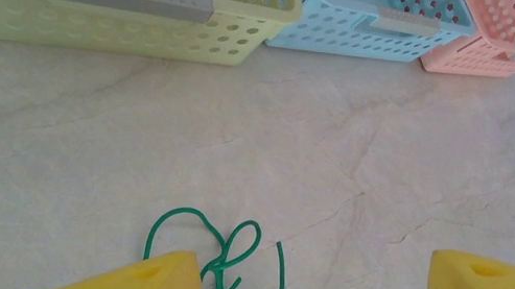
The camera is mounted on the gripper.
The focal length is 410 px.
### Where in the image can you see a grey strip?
[405, 24]

